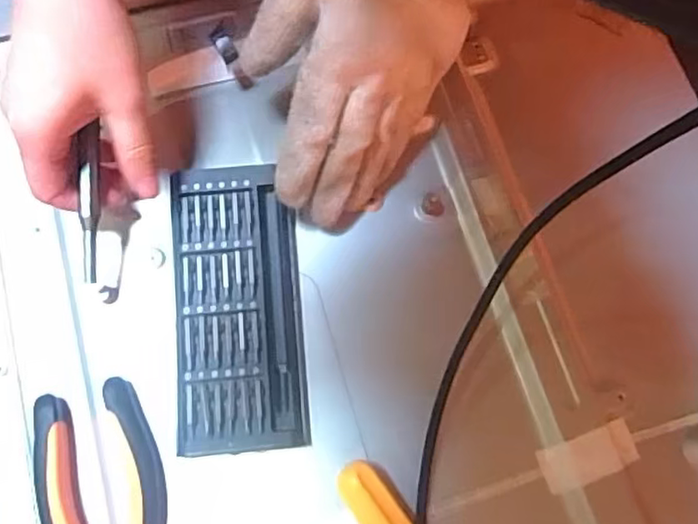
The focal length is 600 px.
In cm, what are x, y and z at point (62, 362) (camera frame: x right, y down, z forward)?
(-15.3, 5.4, 32.7)

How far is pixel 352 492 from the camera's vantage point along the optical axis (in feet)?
0.954

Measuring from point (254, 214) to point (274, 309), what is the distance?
5.5cm

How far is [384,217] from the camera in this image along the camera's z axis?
35.7cm

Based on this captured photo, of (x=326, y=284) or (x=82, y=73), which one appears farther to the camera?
(x=326, y=284)

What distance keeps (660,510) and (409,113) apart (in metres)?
0.246

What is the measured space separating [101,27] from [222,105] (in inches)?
4.19

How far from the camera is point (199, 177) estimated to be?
343mm

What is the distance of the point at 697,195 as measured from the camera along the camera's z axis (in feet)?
1.179

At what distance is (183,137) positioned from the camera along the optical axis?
36.6cm

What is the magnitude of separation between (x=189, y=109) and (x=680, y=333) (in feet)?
1.036

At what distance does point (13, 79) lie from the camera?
0.925 ft

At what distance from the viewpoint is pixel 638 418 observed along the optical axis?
1.054ft

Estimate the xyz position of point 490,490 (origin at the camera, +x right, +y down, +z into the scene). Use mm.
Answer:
(74, 119, 314)

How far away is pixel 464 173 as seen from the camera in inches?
14.22

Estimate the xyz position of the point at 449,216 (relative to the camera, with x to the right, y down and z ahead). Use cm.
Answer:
(6.0, -2.7, 35.6)

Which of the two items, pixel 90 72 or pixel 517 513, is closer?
pixel 90 72

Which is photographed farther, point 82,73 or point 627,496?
point 627,496

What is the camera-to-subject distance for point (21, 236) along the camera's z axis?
13.47 inches

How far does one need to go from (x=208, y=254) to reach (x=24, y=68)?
0.401ft

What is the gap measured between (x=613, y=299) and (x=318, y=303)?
16.8cm
